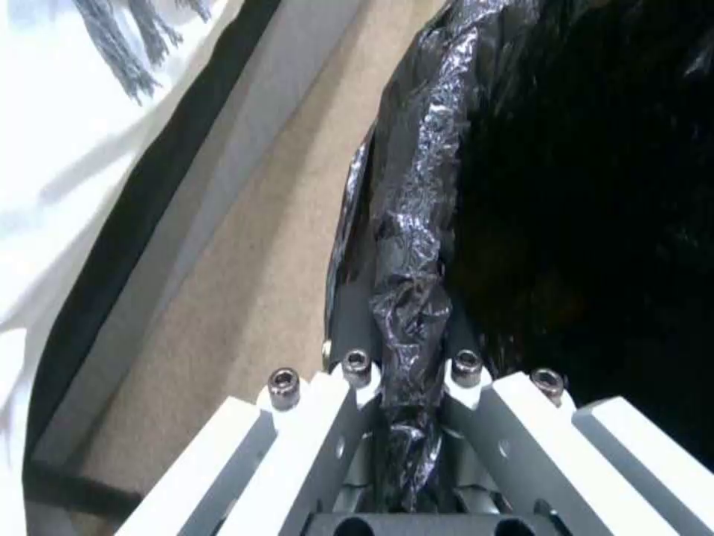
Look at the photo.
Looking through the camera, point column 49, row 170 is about 23 centimetres away.
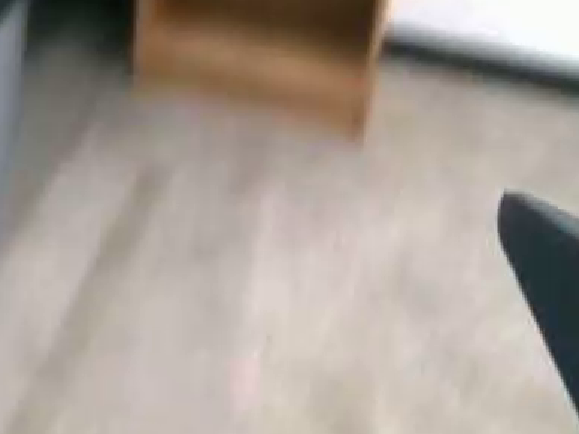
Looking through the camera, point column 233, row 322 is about 85 centimetres away.
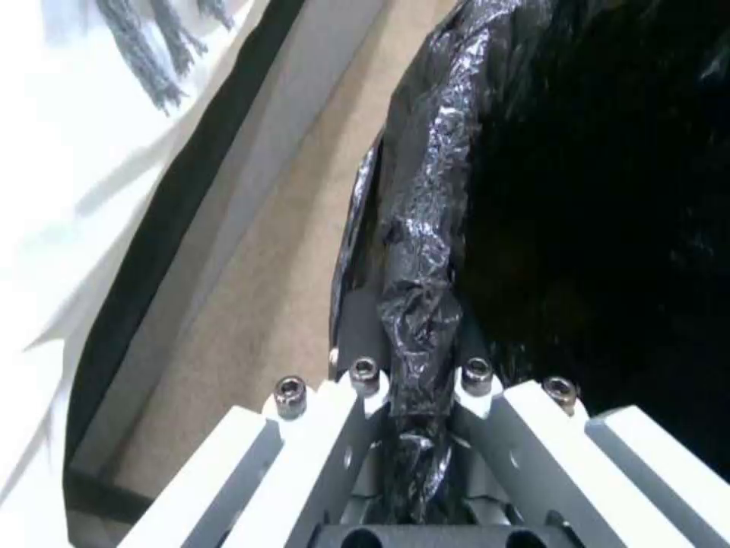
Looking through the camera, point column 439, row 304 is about 10 centimetres away.
